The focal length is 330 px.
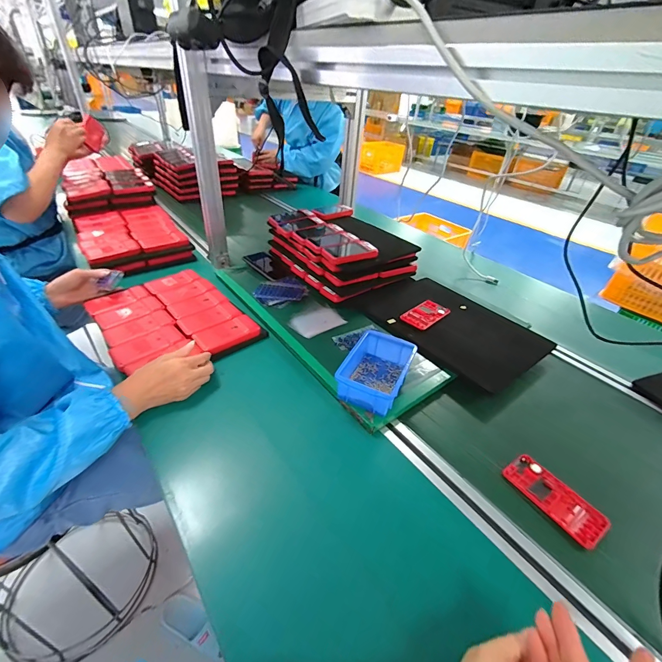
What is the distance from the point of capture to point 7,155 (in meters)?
0.879

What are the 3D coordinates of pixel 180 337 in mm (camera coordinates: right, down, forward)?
(-290, 13, 646)

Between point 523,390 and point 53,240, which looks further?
point 53,240

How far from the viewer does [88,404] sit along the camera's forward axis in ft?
1.494

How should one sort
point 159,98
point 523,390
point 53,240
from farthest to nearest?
point 159,98, point 53,240, point 523,390

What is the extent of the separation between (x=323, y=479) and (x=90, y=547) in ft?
3.100

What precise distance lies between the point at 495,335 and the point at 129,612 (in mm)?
1181

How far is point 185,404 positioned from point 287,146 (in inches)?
63.55

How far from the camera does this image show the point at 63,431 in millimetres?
425

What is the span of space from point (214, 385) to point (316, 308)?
0.955ft

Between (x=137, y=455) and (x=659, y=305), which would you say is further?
(x=659, y=305)

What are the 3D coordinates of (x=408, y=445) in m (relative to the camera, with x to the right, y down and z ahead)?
(0.122, 0.179, 0.523)

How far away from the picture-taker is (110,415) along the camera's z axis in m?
0.468

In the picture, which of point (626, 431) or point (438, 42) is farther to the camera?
point (626, 431)

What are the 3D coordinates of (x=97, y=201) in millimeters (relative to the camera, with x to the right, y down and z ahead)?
(-759, -422, 1086)

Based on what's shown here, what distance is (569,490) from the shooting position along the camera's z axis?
18.52 inches

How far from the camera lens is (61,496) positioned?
1.750ft

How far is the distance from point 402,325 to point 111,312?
619 millimetres

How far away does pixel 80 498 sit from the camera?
1.777ft

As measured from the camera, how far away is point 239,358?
631mm

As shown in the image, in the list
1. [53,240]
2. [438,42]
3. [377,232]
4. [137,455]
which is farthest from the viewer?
[53,240]

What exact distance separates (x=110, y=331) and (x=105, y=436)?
270 mm

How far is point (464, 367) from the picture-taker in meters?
0.660
